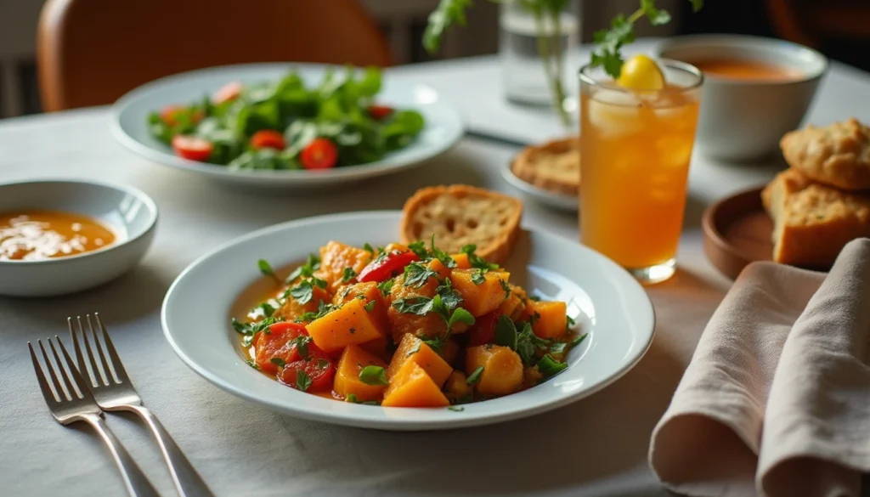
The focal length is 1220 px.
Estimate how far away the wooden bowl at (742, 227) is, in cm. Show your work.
Opposite edges: (735, 193), (735, 279)
Real size ≈ 5.8 cm
Apparent size = 279 - 193 = 86 px
Depth = focal length · real size / apparent size = 1220 · 5.8 / 86 = 82.3 cm
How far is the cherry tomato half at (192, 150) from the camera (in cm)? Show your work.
Opposite edges: (171, 143), (212, 151)
Real size ≈ 3.2 cm
Apparent size = √((212 - 171)² + (151 - 143)²) = 42 px
Depth = focal length · real size / apparent size = 1220 · 3.2 / 42 = 93.0 cm
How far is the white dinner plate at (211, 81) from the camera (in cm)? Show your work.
Opposite edges: (110, 125), (463, 125)
Real size ≈ 28.5 cm
Apparent size = 463 - 110 = 353 px
Depth = focal length · real size / apparent size = 1220 · 28.5 / 353 = 98.5 cm
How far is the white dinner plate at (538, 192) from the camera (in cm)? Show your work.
Opposite edges: (500, 169), (578, 209)
Real size ≈ 6.2 cm
Apparent size = √((578 - 500)² + (209 - 169)²) = 88 px
Depth = focal length · real size / apparent size = 1220 · 6.2 / 88 = 86.0 cm
